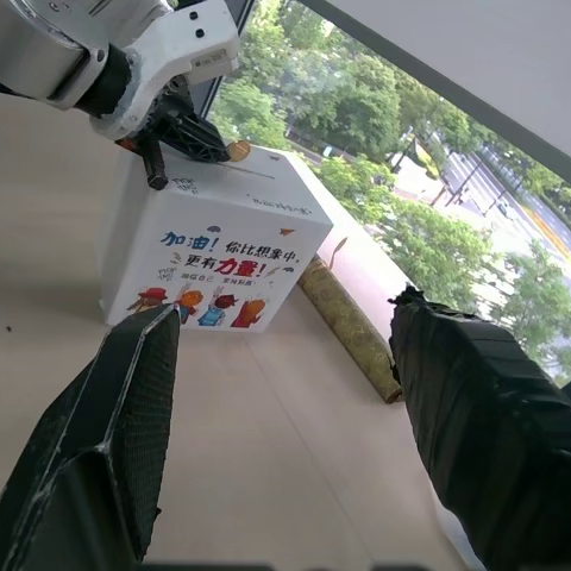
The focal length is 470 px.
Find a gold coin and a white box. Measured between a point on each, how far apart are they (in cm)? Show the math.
Gold coin: at (239, 149), depth ≈ 48.4 cm
White box: at (220, 243), depth ≈ 44.6 cm
Gap across the image ≈ 10.2 cm
Depth gap = 48.4 − 44.6 = 3.8 cm
Distance = √(gap across the image² + depth gap²) = √(10.2² + 3.8²) = 10.9 cm
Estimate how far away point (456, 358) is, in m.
0.08
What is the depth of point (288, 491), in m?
0.38
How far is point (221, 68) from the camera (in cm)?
37.4
